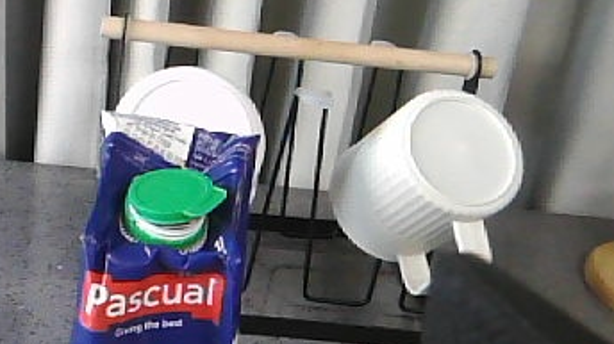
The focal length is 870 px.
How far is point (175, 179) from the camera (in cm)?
31.1
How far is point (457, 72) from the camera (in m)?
0.543
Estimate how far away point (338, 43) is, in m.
0.539
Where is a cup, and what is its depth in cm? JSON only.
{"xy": [436, 168], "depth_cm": 47.4}
